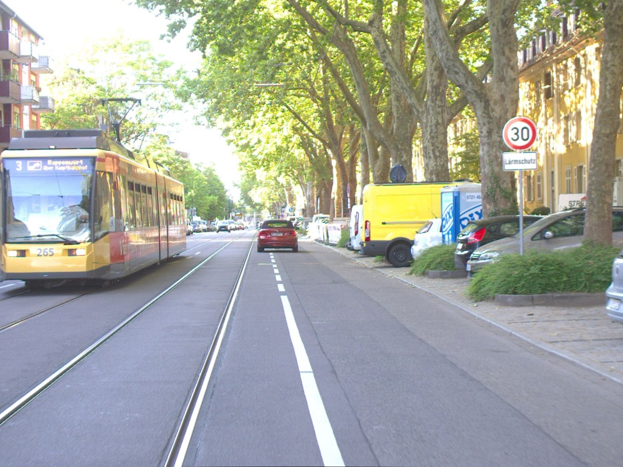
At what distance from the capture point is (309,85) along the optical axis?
7821cm

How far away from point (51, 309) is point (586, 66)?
53935mm

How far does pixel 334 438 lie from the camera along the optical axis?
8.99 metres

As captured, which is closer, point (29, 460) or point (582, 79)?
point (29, 460)

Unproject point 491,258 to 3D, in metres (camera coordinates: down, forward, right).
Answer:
(0.49, 26.59, 3.59)

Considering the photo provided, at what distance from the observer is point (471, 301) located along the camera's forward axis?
24202mm

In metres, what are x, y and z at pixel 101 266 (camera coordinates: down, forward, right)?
(0.68, 27.18, -4.29)

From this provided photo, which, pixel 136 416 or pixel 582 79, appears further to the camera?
pixel 582 79

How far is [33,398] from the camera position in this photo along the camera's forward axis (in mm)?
11389

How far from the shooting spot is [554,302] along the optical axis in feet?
71.7

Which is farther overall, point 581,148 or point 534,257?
point 581,148

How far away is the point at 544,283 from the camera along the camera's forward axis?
22184mm

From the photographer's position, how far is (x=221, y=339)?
16544 millimetres

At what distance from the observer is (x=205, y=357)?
14363mm

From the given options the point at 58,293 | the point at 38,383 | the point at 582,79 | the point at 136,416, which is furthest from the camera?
the point at 582,79

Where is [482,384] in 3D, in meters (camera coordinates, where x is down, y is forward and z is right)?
(1.38, 12.30, 1.57)

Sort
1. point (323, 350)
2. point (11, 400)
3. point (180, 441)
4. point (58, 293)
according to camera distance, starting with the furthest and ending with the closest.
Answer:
point (58, 293)
point (323, 350)
point (11, 400)
point (180, 441)

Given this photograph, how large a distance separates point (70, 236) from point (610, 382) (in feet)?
53.3

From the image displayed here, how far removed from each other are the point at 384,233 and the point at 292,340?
2375cm

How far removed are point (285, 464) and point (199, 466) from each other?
20.5 inches

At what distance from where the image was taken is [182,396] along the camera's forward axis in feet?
36.7

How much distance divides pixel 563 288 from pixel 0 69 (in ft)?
171

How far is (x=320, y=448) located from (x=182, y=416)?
1789mm
